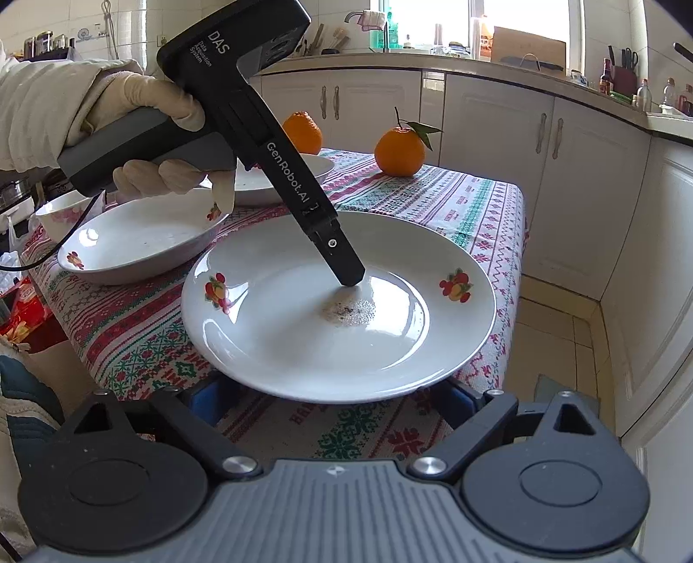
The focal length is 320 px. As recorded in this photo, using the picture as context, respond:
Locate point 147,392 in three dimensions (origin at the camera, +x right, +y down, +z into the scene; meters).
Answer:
(-0.100, 0.050, 0.144)

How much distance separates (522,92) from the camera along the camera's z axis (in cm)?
75.0

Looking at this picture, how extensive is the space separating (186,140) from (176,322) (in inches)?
4.51

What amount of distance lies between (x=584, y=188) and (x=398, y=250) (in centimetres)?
101.9

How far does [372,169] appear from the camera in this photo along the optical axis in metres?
0.506

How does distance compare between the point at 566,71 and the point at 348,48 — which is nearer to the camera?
the point at 566,71

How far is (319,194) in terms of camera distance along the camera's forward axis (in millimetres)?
156

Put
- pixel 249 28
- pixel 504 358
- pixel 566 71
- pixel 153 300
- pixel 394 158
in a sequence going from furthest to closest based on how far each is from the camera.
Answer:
pixel 566 71, pixel 394 158, pixel 153 300, pixel 504 358, pixel 249 28

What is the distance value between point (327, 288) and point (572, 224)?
1.097m

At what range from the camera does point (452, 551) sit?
3.3 cm

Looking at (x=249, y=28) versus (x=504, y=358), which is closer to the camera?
(x=249, y=28)

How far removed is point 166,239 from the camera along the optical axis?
284 mm

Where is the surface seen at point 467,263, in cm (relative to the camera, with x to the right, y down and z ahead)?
(8.7, -2.2, 20.0)

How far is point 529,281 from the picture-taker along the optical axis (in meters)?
1.082

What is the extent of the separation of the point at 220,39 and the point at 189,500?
17.9cm

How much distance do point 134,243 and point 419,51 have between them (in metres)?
1.593

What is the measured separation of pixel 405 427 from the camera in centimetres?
13.7

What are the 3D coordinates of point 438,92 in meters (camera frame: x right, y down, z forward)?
(0.354, -0.704, 0.907)

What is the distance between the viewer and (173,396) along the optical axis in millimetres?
89

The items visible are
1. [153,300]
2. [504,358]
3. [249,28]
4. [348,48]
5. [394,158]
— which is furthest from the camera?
[348,48]

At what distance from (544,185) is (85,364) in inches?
47.47

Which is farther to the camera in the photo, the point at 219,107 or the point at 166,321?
the point at 166,321

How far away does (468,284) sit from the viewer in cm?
18.9
